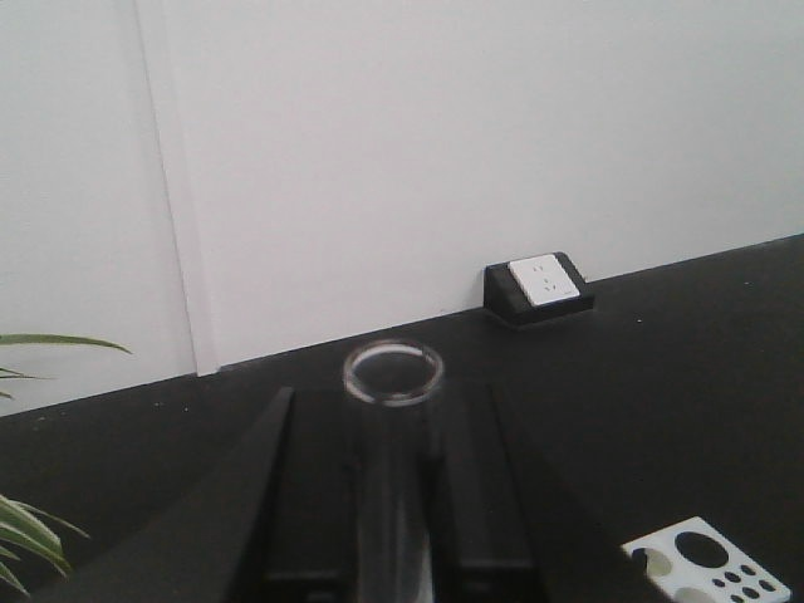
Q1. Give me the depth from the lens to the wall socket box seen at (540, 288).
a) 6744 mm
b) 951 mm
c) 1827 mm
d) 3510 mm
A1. b) 951 mm

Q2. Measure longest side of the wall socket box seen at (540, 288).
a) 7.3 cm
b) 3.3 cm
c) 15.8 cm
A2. c) 15.8 cm

